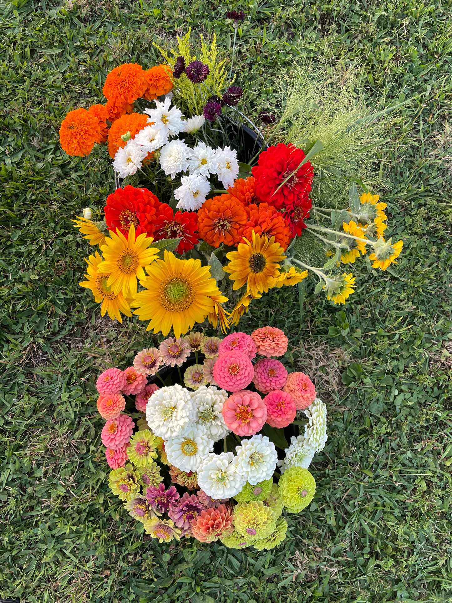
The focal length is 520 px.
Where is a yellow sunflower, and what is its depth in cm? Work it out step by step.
Pixel: (176, 295)
Opposite edges: (137, 314), (211, 278)
Size in pixels = sqrt((211 - 137)^2 + (314 - 278)^2) = 82 px
True size ≈ 11.7 cm
Depth = focal length * true size / size in pixels = 520 * 11.7 / 82 = 74.2 cm
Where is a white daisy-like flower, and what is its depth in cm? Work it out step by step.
Pixel: (170, 411)
Opposite edges: (158, 435), (181, 386)
Size in pixels = sqrt((181 - 158)^2 + (435 - 386)^2) = 54 px
True size ≈ 7.8 cm
Depth = focal length * true size / size in pixels = 520 * 7.8 / 54 = 75.1 cm
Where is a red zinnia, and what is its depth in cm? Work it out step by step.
Pixel: (279, 173)
Opposite edges: (280, 208), (283, 144)
Size in pixels = sqrt((283 - 280)^2 + (208 - 144)^2) = 64 px
True size ≈ 9.7 cm
Depth = focal length * true size / size in pixels = 520 * 9.7 / 64 = 78.8 cm
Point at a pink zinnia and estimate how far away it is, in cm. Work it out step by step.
Pixel: (245, 412)
Opposite edges: (245, 389), (245, 435)
Size in pixels = 435 - 389 = 46 px
True size ≈ 6.3 cm
Depth = focal length * true size / size in pixels = 520 * 6.3 / 46 = 71.2 cm
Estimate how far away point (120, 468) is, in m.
0.820
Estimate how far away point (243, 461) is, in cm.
73.3
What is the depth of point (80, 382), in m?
1.105
